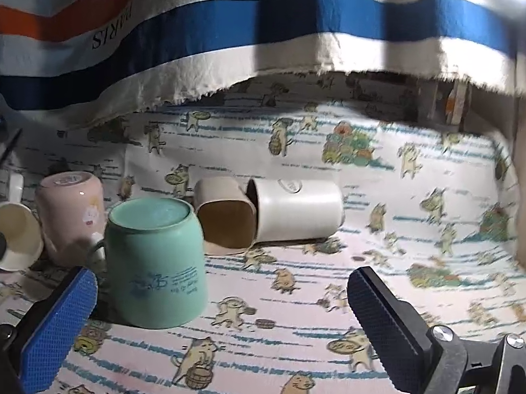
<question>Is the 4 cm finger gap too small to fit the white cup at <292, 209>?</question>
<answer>Yes.</answer>
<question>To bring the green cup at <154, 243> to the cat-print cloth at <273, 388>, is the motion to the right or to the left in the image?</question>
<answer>Right.</answer>
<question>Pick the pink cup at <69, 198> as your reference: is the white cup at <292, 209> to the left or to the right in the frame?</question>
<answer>Right.</answer>
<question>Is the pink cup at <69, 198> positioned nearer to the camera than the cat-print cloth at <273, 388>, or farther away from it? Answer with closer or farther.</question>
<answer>Farther.</answer>
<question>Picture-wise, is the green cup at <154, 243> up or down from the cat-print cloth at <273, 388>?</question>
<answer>Up.</answer>
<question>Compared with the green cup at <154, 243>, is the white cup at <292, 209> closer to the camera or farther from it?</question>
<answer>Farther.</answer>
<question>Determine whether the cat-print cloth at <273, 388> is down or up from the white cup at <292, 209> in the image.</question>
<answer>Down.</answer>
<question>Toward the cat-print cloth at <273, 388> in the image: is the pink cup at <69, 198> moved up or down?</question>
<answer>Down.</answer>
